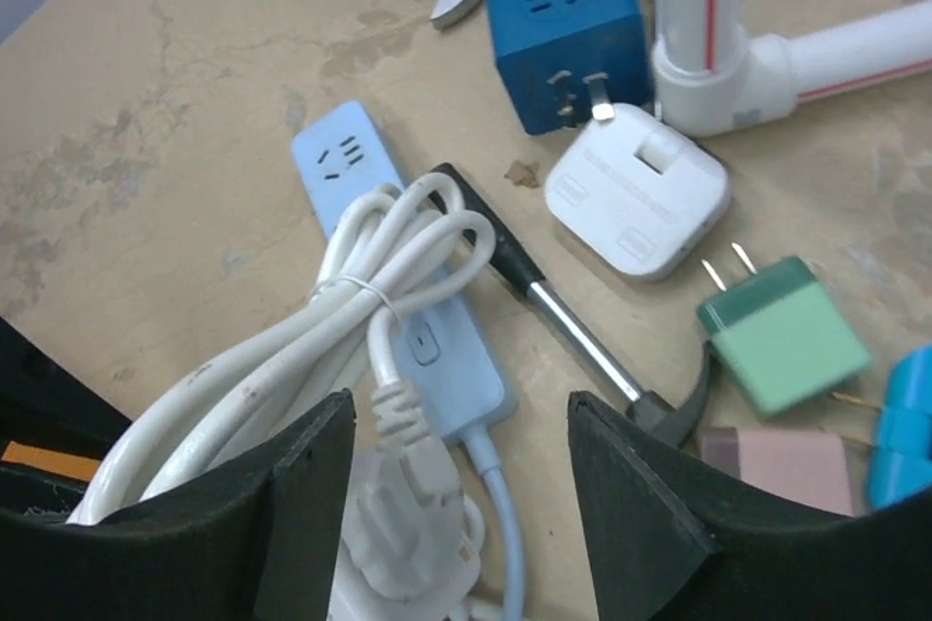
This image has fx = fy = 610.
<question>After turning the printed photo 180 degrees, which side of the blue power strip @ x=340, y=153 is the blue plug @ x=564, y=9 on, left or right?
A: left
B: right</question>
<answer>A</answer>
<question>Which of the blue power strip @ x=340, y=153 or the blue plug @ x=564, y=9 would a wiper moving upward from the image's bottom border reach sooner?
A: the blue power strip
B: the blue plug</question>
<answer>A</answer>
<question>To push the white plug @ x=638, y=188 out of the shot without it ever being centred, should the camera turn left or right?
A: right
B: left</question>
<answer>B</answer>
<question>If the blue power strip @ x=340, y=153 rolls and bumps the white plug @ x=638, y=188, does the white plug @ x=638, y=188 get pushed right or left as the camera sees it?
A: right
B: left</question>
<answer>A</answer>
